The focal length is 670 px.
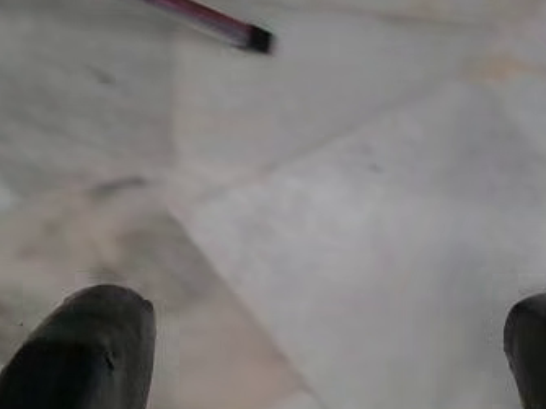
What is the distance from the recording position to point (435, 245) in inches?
25.67

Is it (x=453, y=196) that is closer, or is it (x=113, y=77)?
(x=453, y=196)

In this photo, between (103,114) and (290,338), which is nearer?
(290,338)

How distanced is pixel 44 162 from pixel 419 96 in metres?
0.446

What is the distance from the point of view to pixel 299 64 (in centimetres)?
70.5

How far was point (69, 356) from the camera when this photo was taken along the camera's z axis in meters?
0.071

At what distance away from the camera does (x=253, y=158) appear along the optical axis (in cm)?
71.0

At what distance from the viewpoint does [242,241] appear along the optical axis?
70.8cm

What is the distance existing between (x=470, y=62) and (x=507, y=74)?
0.037 meters

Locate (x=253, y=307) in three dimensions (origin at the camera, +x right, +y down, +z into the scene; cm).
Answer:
(-2.1, 11.0, 69.9)

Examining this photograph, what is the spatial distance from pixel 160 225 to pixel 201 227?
0.165ft

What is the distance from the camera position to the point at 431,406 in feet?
2.101

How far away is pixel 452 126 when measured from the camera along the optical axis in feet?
2.153

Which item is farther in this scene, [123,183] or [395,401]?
[123,183]

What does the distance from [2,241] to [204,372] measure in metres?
0.310

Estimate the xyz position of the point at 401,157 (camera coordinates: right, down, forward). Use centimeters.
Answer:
(12.8, -4.6, 66.6)

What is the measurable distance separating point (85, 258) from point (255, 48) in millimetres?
308

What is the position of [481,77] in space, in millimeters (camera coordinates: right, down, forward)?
(201, -121, 653)

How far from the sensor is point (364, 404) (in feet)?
2.162

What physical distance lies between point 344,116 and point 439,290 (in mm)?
199

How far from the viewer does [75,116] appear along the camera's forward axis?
2.637 ft
